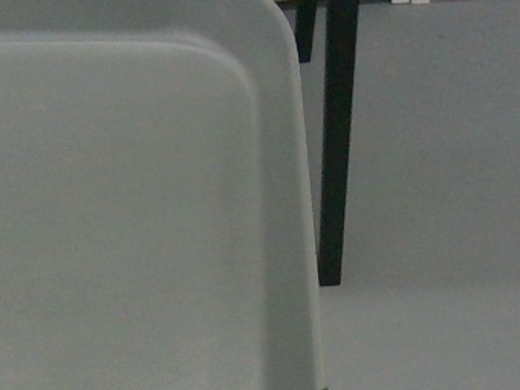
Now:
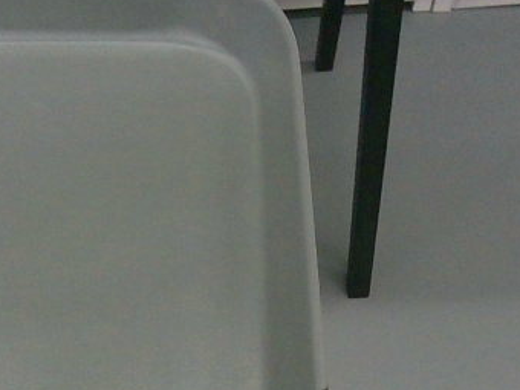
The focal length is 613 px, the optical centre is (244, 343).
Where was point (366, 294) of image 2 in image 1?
[337, 282]
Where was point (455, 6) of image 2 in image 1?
out of view
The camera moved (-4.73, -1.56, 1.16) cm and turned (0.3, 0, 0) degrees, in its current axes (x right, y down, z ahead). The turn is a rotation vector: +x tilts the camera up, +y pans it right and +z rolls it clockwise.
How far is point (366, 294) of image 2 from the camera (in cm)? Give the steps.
In image 1: (337, 282)
Lens distortion: small
Without the rotation = (337, 282) rotated by (-0.3, 0, 0) degrees = (337, 285)
Disparity in x = 337 - 366 = -29 px
Pixels from centre = 337 - 244 = 93 px
Depth = (focal length * move right - pixels from centre * move ahead) / disparity = (613 * (-4.73) - 93 * 1.16) / (-29) = (-2899.49 - 107.88) / (-29) = -3007.37 / (-29) = 103.7 cm
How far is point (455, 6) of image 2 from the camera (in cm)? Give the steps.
In image 1: out of view, so can't triangulate
Estimated depth: about 133.9 cm
